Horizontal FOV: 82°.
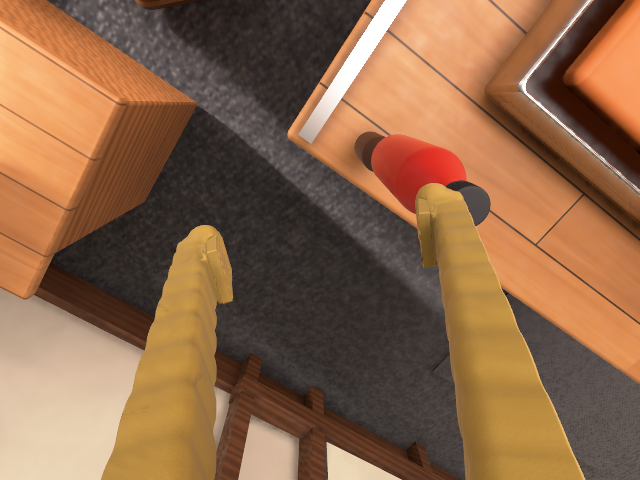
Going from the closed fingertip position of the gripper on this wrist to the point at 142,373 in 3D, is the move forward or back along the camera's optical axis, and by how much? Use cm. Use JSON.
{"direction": "back", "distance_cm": 12.6}

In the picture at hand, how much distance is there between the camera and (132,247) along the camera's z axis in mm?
1752

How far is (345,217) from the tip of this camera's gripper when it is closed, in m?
1.493

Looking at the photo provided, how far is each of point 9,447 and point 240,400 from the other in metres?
0.800

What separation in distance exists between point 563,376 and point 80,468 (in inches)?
90.52

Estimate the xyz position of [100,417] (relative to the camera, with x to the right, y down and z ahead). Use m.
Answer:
(-0.822, 0.665, 1.374)

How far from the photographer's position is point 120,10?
4.640 feet

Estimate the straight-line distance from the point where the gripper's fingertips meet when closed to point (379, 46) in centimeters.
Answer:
56.8

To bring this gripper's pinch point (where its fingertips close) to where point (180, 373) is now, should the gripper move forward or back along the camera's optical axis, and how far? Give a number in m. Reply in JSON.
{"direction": "back", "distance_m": 0.127}

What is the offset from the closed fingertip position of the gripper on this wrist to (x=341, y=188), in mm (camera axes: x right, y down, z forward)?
(97, -232, 1437)

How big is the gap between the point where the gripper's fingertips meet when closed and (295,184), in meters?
1.453

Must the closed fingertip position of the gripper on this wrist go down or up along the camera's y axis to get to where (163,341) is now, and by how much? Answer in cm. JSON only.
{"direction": "down", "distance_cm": 3.7}

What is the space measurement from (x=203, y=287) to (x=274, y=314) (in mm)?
1773

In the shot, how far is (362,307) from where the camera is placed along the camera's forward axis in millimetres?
1888

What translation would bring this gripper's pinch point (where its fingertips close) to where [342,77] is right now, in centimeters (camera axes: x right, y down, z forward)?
(4.1, -29.3, 43.4)

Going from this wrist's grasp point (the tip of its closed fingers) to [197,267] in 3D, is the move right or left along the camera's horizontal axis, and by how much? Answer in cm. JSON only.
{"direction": "left", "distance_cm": 6.2}

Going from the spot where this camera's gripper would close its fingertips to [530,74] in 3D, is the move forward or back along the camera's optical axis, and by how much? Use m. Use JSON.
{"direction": "forward", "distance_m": 0.335}

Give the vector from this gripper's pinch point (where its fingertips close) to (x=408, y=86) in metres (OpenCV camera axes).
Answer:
(0.166, -0.287, 0.458)

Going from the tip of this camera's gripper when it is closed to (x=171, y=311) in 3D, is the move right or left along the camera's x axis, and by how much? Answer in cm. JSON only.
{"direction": "left", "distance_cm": 5.8}

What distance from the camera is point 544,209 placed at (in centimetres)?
78.1
